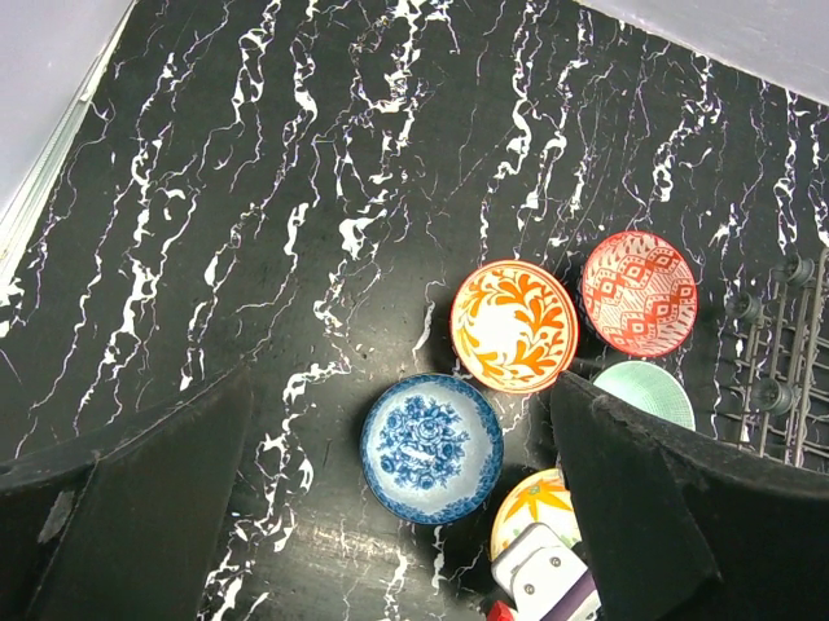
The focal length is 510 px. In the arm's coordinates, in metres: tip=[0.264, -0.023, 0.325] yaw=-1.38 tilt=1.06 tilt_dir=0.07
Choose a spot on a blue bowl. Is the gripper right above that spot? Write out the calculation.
Blue bowl: pixel (433, 439)
Spot straight below the gripper: (329, 397)
Gap right in the image ≈ 0.091 m
Gap up in the image ≈ -0.037 m
Image right, in the arm's axes = (cos(yaw), sin(yaw)) = (cos(-1.38), sin(-1.38)) = (0.190, -0.982)
Image up, in the arm's axes = (-sin(yaw), cos(yaw)) = (0.982, 0.190)
Move = gap right × image right + gap up × image up = 0.091 × (0.190, -0.982) + (-0.037) × (0.982, 0.190) = (-0.019, -0.096) m
Goal = tip + move = (0.264, -0.023) + (-0.019, -0.096) = (0.245, -0.119) m
Distance to move = √((-0.019)² + (-0.096)²) = 0.098 m
Lined up (within 0.02 m)? 0.098 ≥ 0.02, so no
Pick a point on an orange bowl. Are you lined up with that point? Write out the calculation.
Orange bowl: pixel (513, 322)
Spot straight below the gripper: (329, 397)
Gap right in the image ≈ 0.167 m
Gap up in the image ≈ 0.070 m
Image right, in the arm's axes = (cos(yaw), sin(yaw)) = (cos(-1.38), sin(-1.38)) = (0.190, -0.982)
Image up, in the arm's axes = (-sin(yaw), cos(yaw)) = (0.982, 0.190)
Move = gap right × image right + gap up × image up = 0.167 × (0.190, -0.982) + 0.070 × (0.982, 0.190) = (0.100, -0.151) m
Goal = tip + move = (0.264, -0.023) + (0.100, -0.151) = (0.364, -0.174) m
Distance to move = √(0.100² + (-0.151)²) = 0.181 m
Lined up (within 0.02 m)? 0.181 ≥ 0.02, so no
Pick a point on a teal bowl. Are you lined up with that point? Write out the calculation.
Teal bowl: pixel (643, 384)
Spot straight below the gripper: (329, 397)
Gap right in the image ≈ 0.282 m
Gap up in the image ≈ 0.012 m
Image right, in the arm's axes = (cos(yaw), sin(yaw)) = (cos(-1.38), sin(-1.38)) = (0.190, -0.982)
Image up, in the arm's axes = (-sin(yaw), cos(yaw)) = (0.982, 0.190)
Move = gap right × image right + gap up × image up = 0.282 × (0.190, -0.982) + 0.012 × (0.982, 0.190) = (0.065, -0.275) m
Goal = tip + move = (0.264, -0.023) + (0.065, -0.275) = (0.329, -0.298) m
Distance to move = √(0.065² + (-0.275)²) = 0.283 m
Lined up (within 0.02 m)? 0.283 ≥ 0.02, so no
